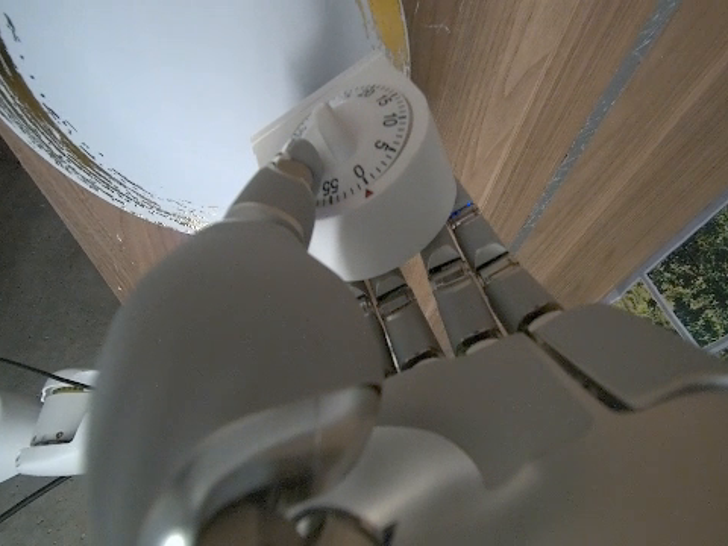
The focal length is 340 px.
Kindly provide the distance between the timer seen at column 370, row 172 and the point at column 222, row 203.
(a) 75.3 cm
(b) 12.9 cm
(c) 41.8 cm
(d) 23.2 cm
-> d
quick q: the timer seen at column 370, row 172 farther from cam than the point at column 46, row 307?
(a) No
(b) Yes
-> a
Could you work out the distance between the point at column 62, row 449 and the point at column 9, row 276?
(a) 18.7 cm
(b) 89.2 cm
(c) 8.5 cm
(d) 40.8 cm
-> b
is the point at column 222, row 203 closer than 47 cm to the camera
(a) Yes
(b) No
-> a
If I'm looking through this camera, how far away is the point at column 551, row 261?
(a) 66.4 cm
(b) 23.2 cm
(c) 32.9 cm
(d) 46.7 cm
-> d
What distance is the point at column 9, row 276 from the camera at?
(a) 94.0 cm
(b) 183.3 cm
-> a
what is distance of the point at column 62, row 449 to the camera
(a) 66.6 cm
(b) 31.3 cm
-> b
